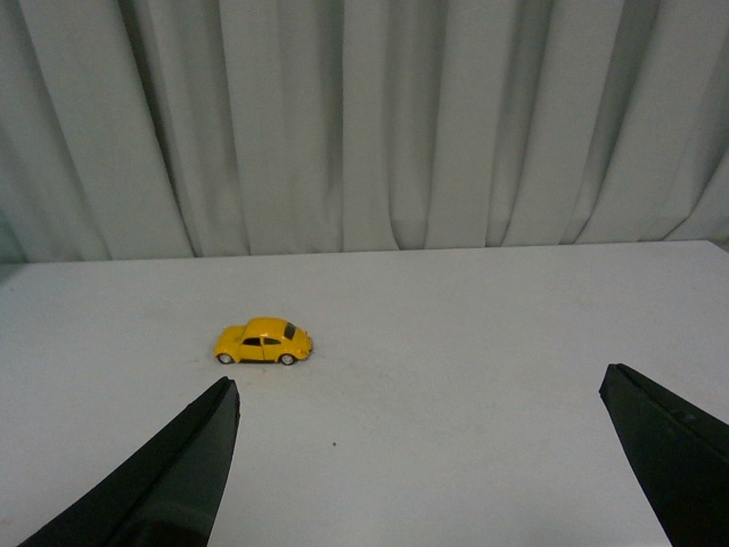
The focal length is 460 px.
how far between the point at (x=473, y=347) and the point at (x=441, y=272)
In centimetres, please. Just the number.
17.9
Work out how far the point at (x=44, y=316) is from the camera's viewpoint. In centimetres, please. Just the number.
62.6
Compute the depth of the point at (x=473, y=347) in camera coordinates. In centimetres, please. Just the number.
53.2
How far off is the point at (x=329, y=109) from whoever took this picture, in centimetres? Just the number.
56.6
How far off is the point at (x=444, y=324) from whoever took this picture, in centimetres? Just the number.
57.9
